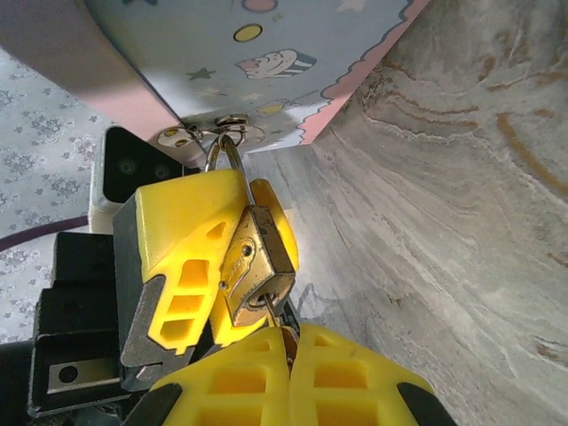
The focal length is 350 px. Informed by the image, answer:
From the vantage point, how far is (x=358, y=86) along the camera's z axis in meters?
0.14

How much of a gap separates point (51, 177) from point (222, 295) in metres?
0.68

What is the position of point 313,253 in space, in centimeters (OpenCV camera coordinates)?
(2.3, 3.3, 28.0)

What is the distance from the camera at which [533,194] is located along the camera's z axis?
0.07 m

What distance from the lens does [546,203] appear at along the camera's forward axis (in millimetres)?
66

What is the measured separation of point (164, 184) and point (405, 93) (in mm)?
78

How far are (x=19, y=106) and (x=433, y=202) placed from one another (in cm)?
74.7

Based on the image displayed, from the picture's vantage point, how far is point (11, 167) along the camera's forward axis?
62.8cm

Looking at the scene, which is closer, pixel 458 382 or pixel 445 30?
pixel 445 30

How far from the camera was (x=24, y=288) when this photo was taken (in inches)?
26.66

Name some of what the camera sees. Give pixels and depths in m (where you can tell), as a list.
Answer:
- pastel tin [293, 35]
- key [266, 308]: 0.100 m

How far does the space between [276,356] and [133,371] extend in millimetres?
67

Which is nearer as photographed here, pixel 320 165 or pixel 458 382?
pixel 458 382

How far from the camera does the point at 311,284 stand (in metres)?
0.32

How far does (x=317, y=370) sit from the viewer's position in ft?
0.23

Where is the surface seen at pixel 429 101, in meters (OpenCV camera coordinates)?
(0.040, -0.031, 0.095)

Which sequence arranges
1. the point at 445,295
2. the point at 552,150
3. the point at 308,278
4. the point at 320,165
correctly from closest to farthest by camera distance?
1. the point at 552,150
2. the point at 445,295
3. the point at 320,165
4. the point at 308,278

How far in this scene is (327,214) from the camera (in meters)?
0.22
